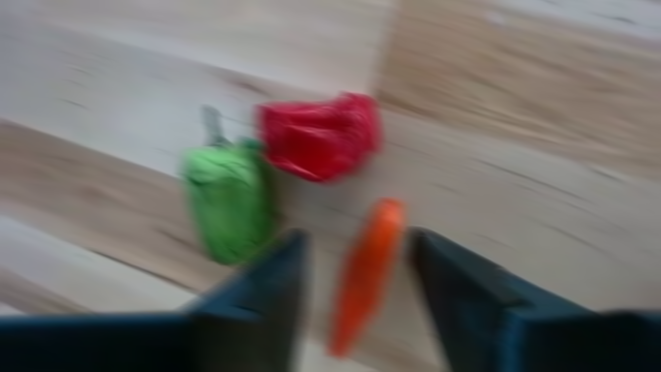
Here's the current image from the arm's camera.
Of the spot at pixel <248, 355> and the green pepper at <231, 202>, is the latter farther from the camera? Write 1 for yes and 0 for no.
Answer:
1
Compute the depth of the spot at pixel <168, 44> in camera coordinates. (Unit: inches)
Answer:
Its depth is about 4.7 inches.
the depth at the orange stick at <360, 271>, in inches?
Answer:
Maybe 4.2 inches.
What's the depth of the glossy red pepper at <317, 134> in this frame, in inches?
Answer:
3.5 inches from the camera.
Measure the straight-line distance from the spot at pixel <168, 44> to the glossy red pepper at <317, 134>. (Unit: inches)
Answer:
Approximately 2.9 inches.
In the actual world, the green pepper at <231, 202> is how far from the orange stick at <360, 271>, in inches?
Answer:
Around 1.8 inches.
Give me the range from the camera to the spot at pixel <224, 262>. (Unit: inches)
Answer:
4.2 inches.
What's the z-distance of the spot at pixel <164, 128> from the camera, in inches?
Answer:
The spot at pixel <164, 128> sits about 4.9 inches away.
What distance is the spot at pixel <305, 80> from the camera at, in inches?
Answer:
Its depth is about 4.3 inches.
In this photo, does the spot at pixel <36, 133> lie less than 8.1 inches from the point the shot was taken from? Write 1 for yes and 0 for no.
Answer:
1
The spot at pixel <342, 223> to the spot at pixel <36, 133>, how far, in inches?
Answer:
Best guess: 5.3 inches.
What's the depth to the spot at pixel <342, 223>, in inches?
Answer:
Around 4.5 inches.
